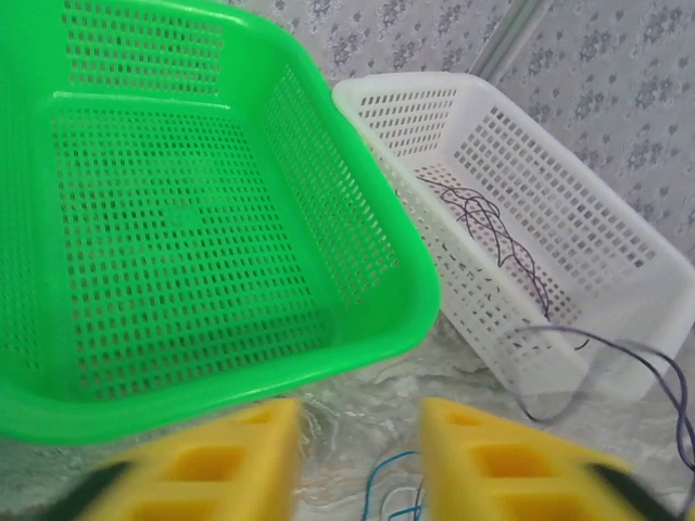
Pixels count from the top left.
Q1. Checking: how far is the point at (218, 128) from my camera right now? Give it in centimetres. No need to be exact. Spell it out.
A1. Forty-four centimetres.

Q2. Checking: how far is the point at (404, 126) from my camera right now? Give it in centimetres. No need to be exact. Spell it out.
A2. Forty-eight centimetres.

Q3. Checking: how far is the point at (70, 376) from my camera right now? Give it in centimetres. No need to be exact. Spell it out.
A3. Twenty-five centimetres.

Q4. Checking: how far is the point at (276, 503) from my camera right now? Give it in centimetres. No need to be exact. Spell it out.
A4. Seven centimetres.

